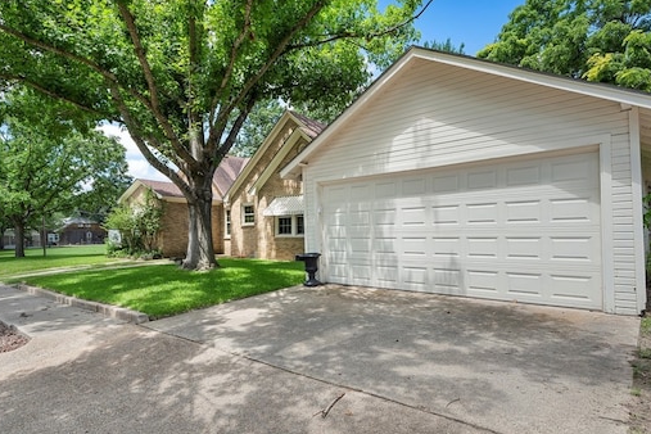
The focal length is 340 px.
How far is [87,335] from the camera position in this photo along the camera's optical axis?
17.3 feet

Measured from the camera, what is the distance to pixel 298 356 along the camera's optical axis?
412cm

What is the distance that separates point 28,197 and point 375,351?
24.7 m

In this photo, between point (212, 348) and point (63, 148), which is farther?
point (63, 148)

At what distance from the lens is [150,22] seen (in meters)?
9.22

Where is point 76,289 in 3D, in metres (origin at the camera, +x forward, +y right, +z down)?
(8.57, -6.49, 1.90)

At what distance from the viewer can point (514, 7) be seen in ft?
69.0

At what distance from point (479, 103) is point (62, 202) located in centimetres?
2677

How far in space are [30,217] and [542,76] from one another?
3041cm

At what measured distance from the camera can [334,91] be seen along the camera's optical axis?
1264 centimetres

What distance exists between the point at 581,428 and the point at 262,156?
610 inches

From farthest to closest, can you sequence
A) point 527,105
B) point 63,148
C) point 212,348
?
point 63,148, point 527,105, point 212,348

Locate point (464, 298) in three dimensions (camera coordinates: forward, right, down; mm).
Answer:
(6912, 2760, 1655)

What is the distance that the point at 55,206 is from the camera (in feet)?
76.0

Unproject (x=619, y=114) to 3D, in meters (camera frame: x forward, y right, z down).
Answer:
(5.57, 4.50, -1.54)

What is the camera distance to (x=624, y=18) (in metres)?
17.6

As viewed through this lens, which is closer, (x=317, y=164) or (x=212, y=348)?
(x=212, y=348)

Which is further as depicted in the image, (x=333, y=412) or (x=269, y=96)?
(x=269, y=96)

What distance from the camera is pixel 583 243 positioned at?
5.86 metres

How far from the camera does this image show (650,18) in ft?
56.6

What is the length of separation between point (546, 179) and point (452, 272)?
2383mm

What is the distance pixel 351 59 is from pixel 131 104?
736 cm

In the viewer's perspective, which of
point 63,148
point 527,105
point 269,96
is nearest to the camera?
point 527,105
